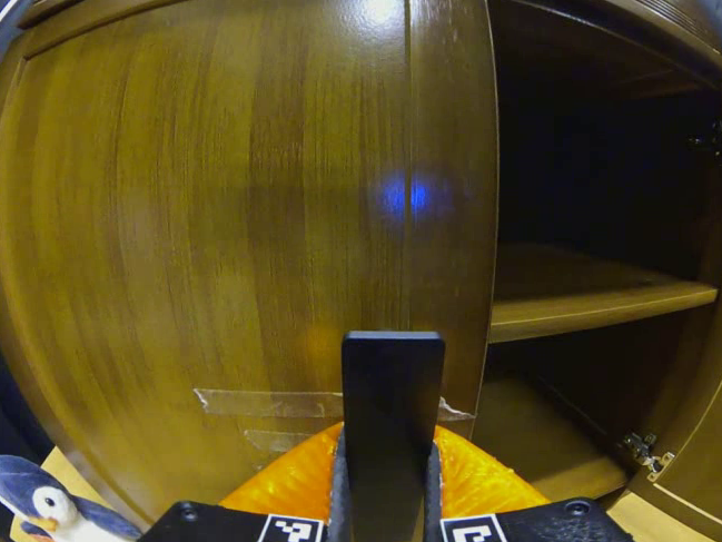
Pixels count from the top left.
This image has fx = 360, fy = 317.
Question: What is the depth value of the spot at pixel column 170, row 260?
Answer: about 13.7cm

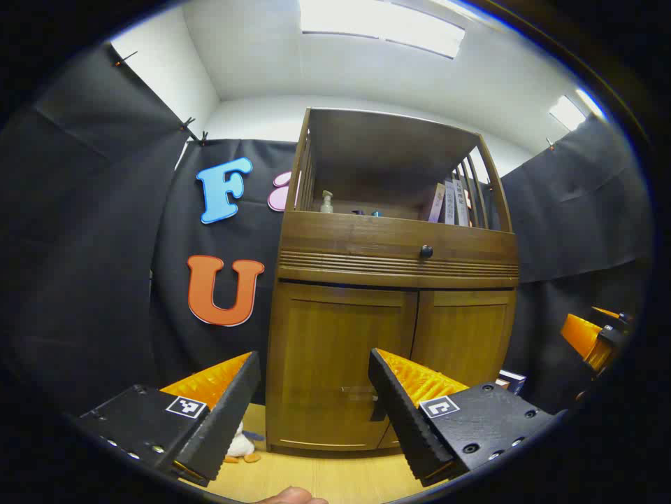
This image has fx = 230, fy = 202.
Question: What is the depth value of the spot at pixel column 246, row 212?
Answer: about 79.1cm

